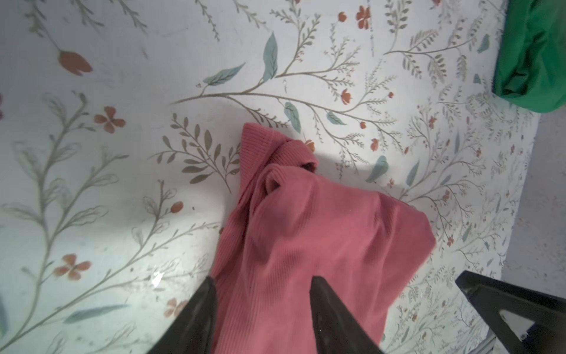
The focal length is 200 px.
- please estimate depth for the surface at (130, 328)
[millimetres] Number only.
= 119
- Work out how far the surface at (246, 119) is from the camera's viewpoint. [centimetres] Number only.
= 12.9
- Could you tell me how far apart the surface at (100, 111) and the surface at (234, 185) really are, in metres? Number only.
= 0.078
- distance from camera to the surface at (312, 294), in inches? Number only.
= 3.7
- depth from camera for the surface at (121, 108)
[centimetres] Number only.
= 10.1
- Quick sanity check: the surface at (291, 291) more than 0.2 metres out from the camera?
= no
